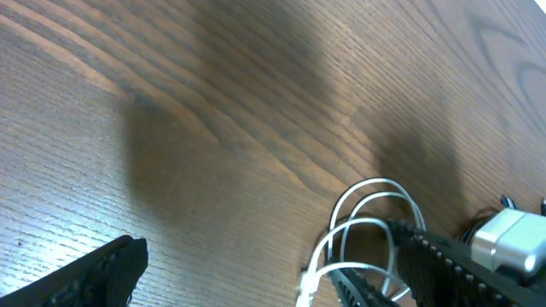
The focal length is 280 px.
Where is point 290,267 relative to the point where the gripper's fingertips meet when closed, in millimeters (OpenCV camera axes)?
(13, 54, 118)

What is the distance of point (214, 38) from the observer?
0.19 meters

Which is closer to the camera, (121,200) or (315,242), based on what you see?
(121,200)

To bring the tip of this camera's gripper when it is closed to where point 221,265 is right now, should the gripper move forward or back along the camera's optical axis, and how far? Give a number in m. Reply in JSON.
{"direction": "forward", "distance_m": 0.097}

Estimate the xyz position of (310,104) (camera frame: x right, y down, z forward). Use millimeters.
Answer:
(28, -40, 222)

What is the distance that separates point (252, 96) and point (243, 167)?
0.05 meters

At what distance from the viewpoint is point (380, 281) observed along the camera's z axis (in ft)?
0.82

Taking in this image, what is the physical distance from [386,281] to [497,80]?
0.882 ft

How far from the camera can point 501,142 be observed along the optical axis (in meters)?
0.32

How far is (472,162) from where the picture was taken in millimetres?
302

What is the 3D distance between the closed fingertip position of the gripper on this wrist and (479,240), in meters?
0.11

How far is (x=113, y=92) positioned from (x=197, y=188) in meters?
0.08

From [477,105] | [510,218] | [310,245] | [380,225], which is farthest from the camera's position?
[477,105]

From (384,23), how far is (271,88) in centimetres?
13.4

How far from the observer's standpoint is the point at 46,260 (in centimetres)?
15.4

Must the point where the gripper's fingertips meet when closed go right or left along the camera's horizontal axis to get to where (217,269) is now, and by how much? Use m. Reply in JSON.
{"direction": "left", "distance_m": 0.039}

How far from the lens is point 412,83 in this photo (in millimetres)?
268

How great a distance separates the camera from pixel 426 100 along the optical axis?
0.28 meters

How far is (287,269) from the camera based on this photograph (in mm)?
212

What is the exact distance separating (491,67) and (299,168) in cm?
27.7

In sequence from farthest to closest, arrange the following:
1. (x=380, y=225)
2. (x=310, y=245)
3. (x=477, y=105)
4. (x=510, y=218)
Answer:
(x=477, y=105) > (x=380, y=225) > (x=310, y=245) > (x=510, y=218)

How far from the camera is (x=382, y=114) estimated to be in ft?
0.83

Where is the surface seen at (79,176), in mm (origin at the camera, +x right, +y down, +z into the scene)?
(-114, 13, 161)

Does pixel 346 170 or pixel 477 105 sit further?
pixel 477 105

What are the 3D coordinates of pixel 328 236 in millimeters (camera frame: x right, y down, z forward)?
(44, 68, 226)

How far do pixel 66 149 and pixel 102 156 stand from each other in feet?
0.06
